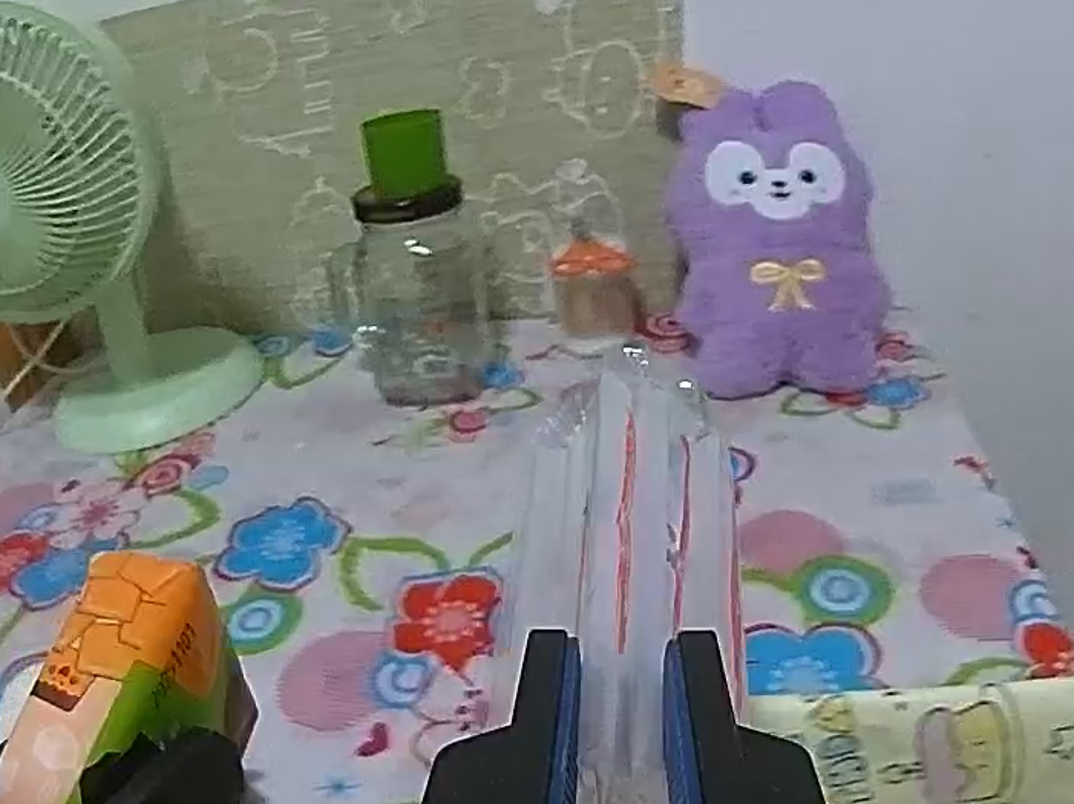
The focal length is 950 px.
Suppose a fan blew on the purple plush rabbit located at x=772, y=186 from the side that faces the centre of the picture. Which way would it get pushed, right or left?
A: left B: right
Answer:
B
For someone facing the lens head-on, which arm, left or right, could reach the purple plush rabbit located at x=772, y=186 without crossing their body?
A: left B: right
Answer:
A
